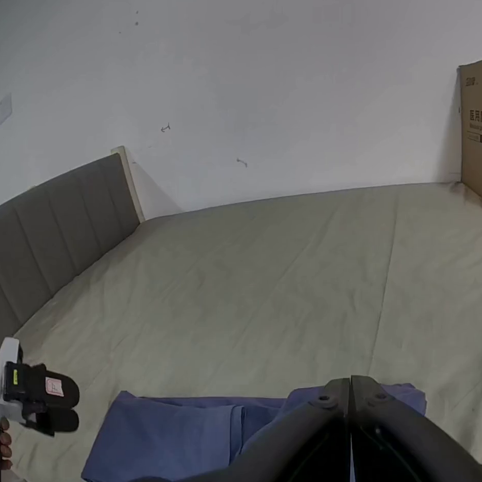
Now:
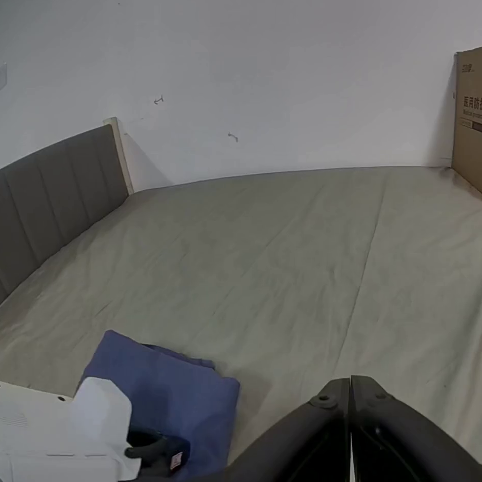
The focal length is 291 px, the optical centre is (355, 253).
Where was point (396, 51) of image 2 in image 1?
[399, 68]
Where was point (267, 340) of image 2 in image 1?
[292, 371]
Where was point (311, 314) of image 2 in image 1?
[334, 342]
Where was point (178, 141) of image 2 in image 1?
[187, 168]
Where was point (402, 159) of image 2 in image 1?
[411, 177]
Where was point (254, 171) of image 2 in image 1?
[264, 195]
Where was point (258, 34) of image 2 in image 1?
[261, 58]
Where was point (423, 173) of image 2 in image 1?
[434, 190]
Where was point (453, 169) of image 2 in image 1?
[463, 184]
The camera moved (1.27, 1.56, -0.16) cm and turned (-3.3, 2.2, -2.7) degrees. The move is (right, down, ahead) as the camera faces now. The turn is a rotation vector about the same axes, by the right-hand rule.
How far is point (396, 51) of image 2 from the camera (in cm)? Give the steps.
Match in image 1: (399, 68)
Lens distortion: too large to triangulate
Depth ≈ 93.5 cm
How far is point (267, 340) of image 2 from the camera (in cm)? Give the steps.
Match in image 1: (292, 371)
Lens distortion: too large to triangulate
Depth ≈ 38.9 cm
